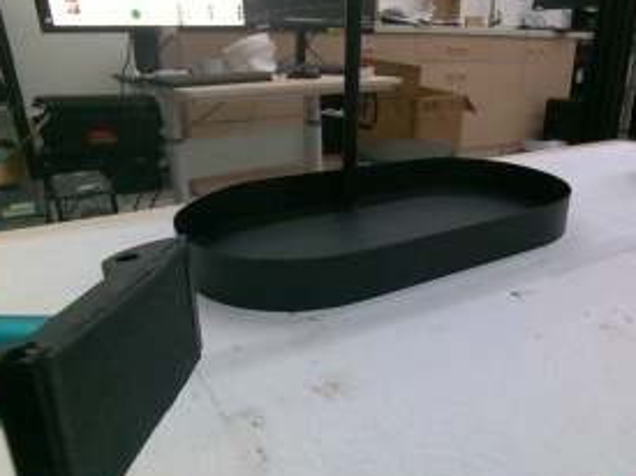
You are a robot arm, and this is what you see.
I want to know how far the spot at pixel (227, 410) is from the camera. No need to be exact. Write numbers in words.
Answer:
twenty centimetres
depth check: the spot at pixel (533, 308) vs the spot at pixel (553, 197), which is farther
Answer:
the spot at pixel (553, 197)
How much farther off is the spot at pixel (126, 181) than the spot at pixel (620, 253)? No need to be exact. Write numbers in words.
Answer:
two hundred forty-one centimetres
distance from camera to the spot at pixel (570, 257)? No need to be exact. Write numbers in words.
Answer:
thirty-one centimetres
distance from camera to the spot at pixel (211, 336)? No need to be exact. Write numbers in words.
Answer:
twenty-five centimetres
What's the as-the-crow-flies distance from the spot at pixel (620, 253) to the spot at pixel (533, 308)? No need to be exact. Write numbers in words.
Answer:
eleven centimetres
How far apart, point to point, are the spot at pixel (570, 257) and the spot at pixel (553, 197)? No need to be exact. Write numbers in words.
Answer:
nine centimetres
